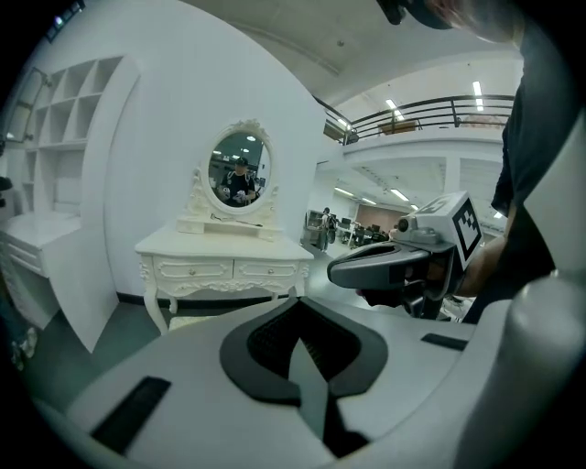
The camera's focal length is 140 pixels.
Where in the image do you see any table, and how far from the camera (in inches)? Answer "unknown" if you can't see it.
(225, 253), 25.0in
